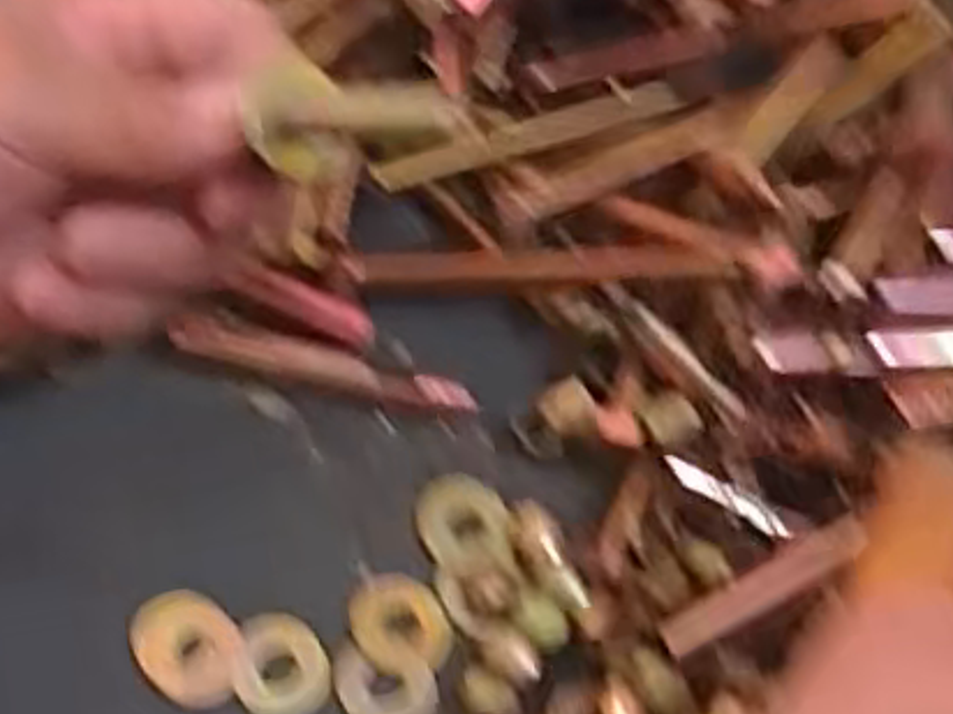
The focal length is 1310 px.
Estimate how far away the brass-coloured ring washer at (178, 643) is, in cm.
33.2
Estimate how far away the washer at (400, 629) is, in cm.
33.8
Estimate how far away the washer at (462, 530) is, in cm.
34.6
